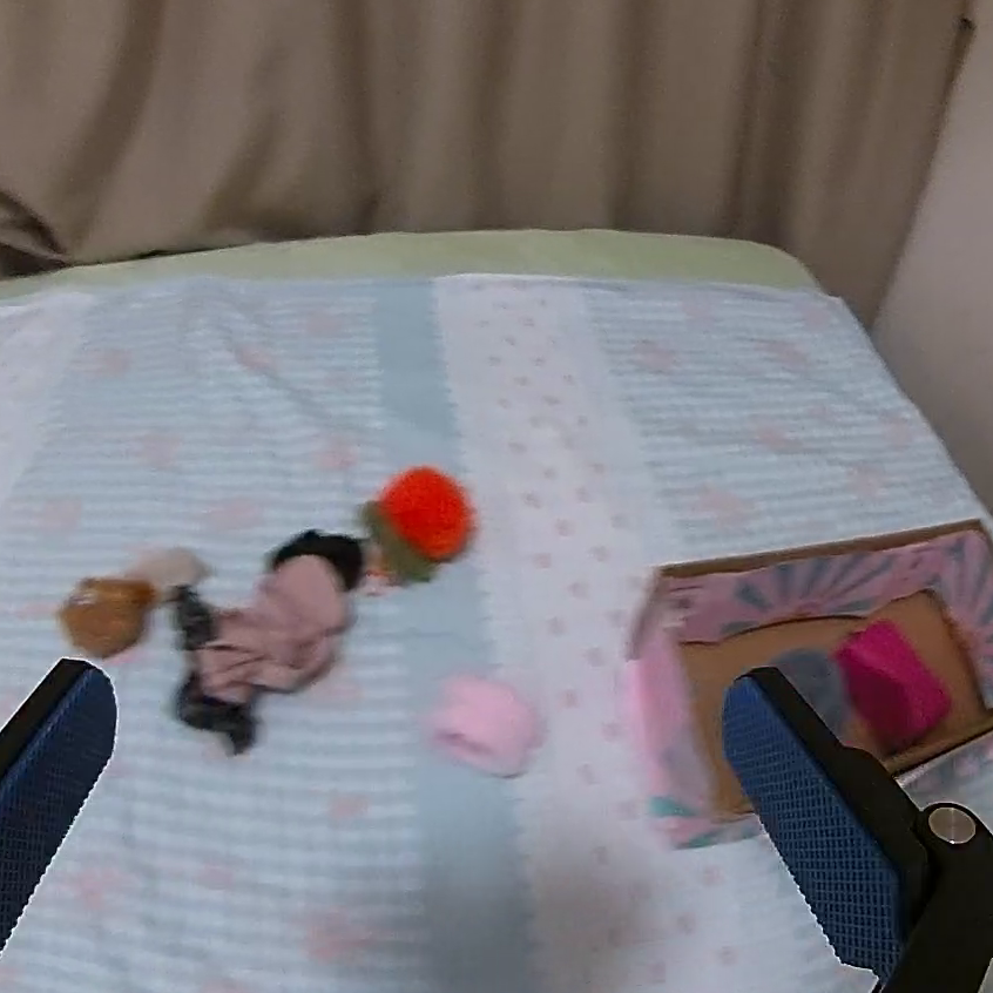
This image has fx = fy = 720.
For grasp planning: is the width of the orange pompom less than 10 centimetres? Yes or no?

yes

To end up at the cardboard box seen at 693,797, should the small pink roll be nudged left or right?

right

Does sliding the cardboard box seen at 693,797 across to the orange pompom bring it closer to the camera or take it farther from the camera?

farther

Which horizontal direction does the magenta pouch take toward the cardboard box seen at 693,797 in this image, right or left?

left

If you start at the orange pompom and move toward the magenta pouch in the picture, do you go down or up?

down

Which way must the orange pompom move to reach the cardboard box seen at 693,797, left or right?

right

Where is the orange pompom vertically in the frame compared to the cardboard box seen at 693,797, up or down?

up

